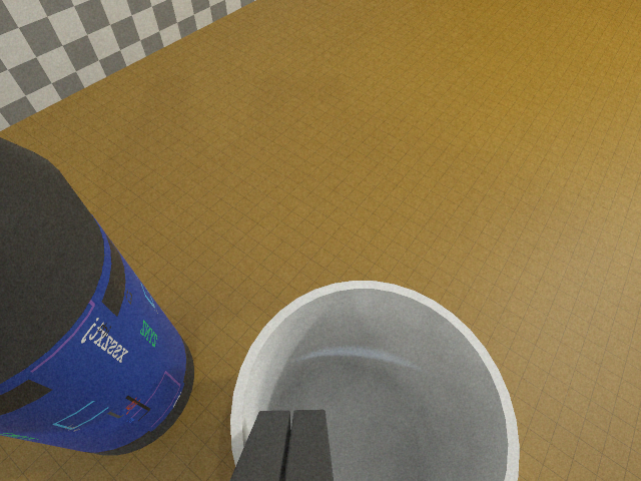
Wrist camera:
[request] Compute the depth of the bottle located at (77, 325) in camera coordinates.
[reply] 9.5 cm
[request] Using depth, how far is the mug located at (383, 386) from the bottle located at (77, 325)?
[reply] 14.5 cm
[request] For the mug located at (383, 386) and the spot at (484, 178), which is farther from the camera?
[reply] the spot at (484, 178)
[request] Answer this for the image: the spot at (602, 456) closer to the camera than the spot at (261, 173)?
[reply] yes
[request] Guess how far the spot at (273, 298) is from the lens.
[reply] 22.1 cm
